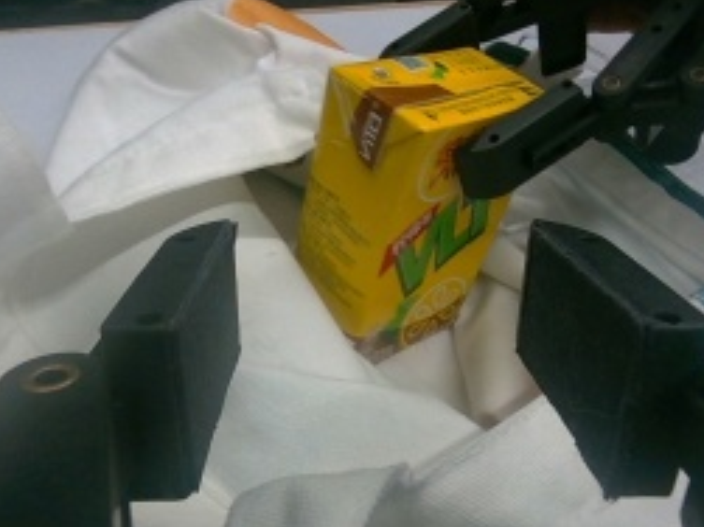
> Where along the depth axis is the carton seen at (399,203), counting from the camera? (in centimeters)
I'd estimate 17.9 cm.
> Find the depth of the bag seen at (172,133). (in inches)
It's roughly 8.0 in from the lens.
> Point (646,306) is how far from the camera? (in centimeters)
It's roughly 8.0 cm from the lens.
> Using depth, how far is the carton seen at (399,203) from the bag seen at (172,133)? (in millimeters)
Somewhere around 81 mm.
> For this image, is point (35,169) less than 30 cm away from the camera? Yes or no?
yes
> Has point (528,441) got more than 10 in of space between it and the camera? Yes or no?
no
